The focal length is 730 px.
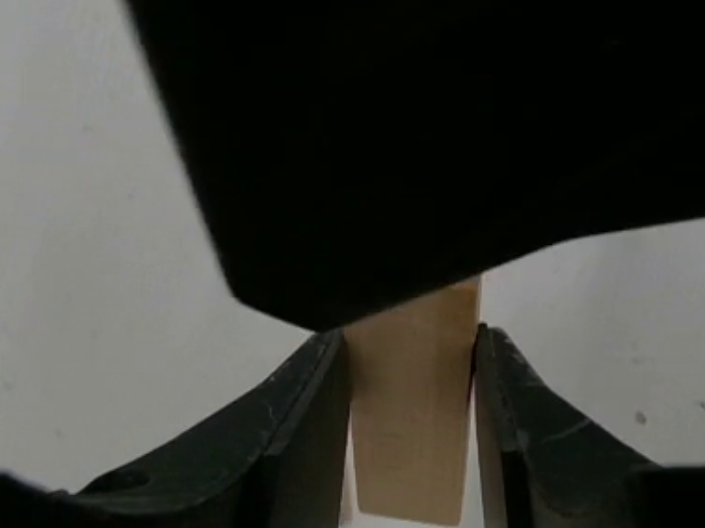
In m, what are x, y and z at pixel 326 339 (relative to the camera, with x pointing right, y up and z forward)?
(-0.004, -0.014, 0.134)

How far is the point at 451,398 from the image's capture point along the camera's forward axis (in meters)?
0.143

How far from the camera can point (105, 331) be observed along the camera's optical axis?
0.355 metres

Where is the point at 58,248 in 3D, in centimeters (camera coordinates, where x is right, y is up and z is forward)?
(-13.7, 0.7, 36.0)

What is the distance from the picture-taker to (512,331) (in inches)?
12.23

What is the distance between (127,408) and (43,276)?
0.074m

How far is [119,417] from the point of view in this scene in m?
0.353

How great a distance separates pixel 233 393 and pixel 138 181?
108mm

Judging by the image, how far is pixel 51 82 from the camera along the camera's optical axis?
1.184 ft

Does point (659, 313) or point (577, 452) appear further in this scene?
point (659, 313)

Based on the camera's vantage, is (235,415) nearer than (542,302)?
Yes

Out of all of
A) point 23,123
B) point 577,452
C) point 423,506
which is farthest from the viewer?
point 23,123

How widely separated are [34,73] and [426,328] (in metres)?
0.300

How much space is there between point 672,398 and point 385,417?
0.195 meters

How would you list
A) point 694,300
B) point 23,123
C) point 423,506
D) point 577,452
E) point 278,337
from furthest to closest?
point 23,123 → point 278,337 → point 694,300 → point 423,506 → point 577,452

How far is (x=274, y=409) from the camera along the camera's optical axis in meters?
0.100

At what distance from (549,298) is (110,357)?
20.4 centimetres

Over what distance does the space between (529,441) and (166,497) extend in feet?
0.133

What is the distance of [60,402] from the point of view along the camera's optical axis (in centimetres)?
36.0

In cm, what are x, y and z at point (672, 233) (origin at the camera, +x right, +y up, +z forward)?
(13.5, 1.3, 29.5)

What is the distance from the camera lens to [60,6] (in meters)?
0.360

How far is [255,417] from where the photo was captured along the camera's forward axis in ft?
0.320

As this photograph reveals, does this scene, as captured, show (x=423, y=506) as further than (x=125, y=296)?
No
